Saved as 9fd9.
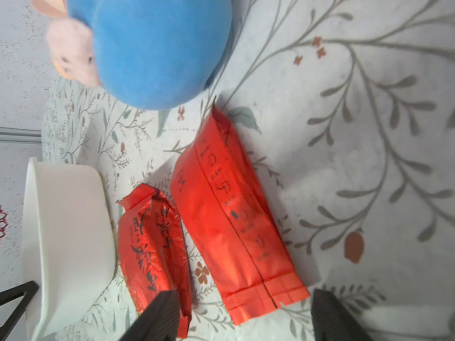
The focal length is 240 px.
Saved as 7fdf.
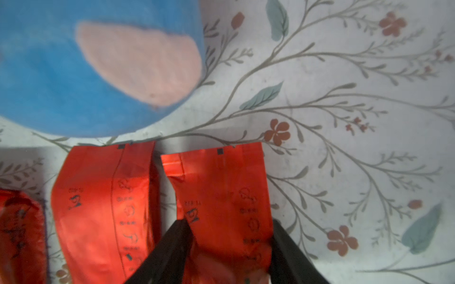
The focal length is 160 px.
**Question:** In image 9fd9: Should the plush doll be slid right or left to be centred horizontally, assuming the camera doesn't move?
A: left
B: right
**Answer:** B: right

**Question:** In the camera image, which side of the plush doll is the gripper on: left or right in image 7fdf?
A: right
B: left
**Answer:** A: right

